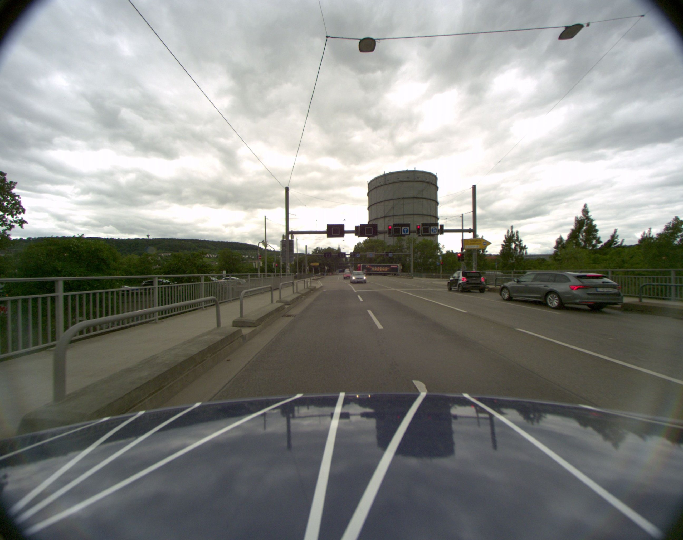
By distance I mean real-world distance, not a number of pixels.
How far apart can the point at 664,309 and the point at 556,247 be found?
1142 inches

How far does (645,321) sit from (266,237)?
42048 millimetres

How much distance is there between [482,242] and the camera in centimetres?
2458

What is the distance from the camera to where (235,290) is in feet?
38.5

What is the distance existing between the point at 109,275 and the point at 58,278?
3.83 meters

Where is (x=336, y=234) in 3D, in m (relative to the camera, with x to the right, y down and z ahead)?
(-0.70, -3.83, 24.32)

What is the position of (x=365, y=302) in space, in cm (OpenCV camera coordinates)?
(124, 160, 1301)

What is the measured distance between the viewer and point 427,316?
862cm

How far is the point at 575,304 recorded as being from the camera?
27.8 ft

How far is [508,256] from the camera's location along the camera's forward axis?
101 ft

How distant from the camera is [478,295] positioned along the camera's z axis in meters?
15.5

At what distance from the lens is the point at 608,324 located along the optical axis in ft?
23.8

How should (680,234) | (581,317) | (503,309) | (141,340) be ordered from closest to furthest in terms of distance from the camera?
1. (141,340)
2. (581,317)
3. (503,309)
4. (680,234)

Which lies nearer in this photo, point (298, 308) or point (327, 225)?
point (298, 308)

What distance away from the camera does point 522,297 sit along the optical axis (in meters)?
10.8

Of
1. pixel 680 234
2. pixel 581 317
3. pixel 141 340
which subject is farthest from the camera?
pixel 680 234

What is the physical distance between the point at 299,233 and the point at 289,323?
58.4 ft

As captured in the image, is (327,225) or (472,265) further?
(472,265)

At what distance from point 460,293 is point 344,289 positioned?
9643 mm

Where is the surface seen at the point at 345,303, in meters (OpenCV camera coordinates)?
(0.14, 1.62, 12.85)

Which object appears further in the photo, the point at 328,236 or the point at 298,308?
the point at 328,236

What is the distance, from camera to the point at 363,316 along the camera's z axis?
8952mm

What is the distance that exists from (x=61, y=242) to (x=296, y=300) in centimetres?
2937
